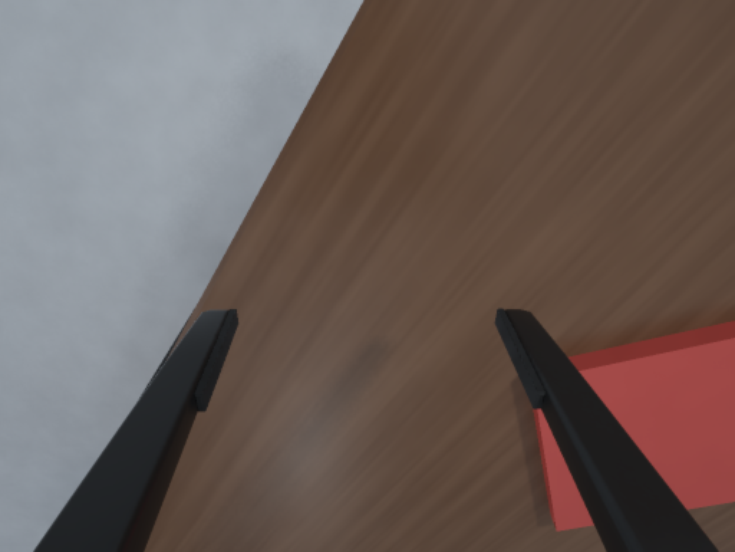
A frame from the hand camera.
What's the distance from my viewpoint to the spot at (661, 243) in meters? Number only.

0.149

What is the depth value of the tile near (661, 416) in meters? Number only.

0.175

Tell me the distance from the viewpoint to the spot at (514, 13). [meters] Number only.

0.118

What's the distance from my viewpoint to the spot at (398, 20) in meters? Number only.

0.119

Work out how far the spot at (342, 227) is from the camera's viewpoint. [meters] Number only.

0.147

